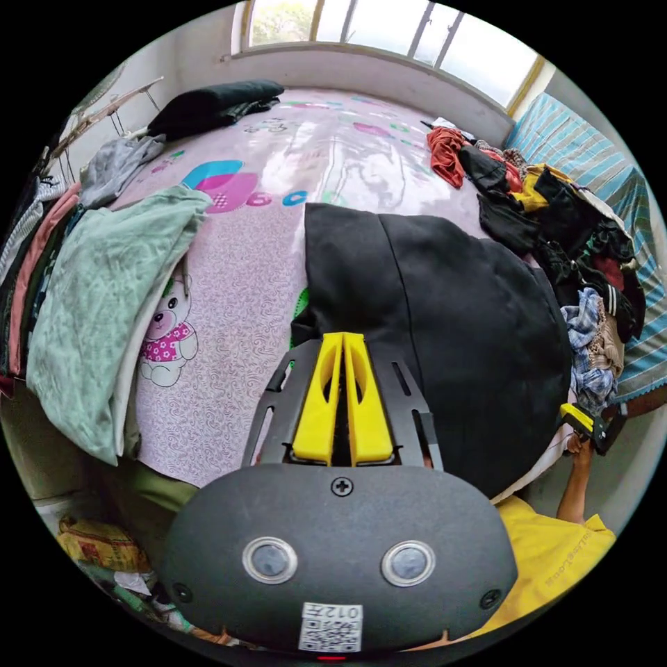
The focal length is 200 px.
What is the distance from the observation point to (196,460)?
0.186 meters

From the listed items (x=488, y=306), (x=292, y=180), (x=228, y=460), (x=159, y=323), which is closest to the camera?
(x=228, y=460)

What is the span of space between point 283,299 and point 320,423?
19.9 centimetres

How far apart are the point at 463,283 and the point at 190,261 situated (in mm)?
454

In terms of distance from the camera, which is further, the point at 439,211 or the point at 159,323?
the point at 439,211

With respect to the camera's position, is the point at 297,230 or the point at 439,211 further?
the point at 439,211

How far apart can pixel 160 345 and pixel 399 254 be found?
0.368 metres

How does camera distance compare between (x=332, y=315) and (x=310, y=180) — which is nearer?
(x=332, y=315)

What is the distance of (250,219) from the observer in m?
0.293

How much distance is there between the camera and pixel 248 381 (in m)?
0.208

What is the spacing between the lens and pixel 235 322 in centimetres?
23.6

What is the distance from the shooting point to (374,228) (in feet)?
0.864

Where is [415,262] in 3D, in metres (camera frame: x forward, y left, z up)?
(0.254, -0.116, 0.110)

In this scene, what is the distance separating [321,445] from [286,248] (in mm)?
278

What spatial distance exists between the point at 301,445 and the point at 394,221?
0.339 metres

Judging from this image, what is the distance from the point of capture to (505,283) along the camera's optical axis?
30.7cm

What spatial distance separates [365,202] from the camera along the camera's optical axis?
338mm

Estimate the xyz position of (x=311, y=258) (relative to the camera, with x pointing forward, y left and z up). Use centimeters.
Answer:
(22.9, 2.9, 10.0)

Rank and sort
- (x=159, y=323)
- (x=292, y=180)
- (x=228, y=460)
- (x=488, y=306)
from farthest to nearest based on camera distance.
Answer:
(x=292, y=180), (x=488, y=306), (x=159, y=323), (x=228, y=460)

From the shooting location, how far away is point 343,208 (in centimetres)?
28.2

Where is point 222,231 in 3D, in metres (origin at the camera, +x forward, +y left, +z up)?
(0.281, 0.198, 0.191)

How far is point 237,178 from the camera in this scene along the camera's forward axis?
32.7 cm
